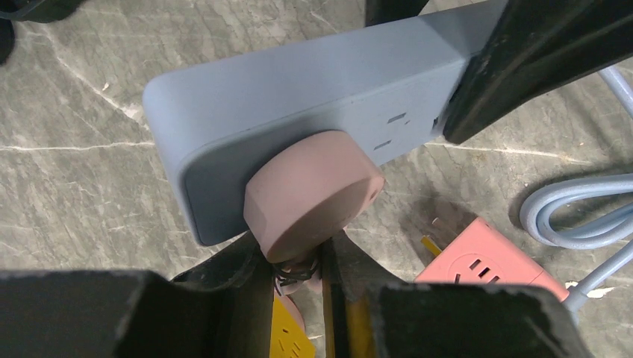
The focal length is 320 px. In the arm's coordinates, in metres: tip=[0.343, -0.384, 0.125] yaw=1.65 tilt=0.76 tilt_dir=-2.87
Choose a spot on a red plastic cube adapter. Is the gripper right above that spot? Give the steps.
Red plastic cube adapter: pixel (482, 259)
Going straight down, the gripper lands at: (333, 184)
Gap right in the picture ≈ 0.097 m
Gap up in the picture ≈ -0.033 m
Picture right, in the arm's axes = (cos(yaw), sin(yaw)) = (cos(1.65), sin(1.65)) = (-0.079, 0.997)
Picture up, in the arm's axes = (-sin(yaw), cos(yaw)) = (-0.997, -0.079)
Move = gap right × picture right + gap up × picture up = 0.097 × (-0.079, 0.997) + (-0.033) × (-0.997, -0.079) = (0.025, 0.099) m
Goal = tip + move = (0.343, -0.384) + (0.025, 0.099) = (0.368, -0.285) m
Distance to move = √(0.025² + 0.099²) = 0.102 m
Lined up (within 0.02 m)? 0.102 ≥ 0.02, so no
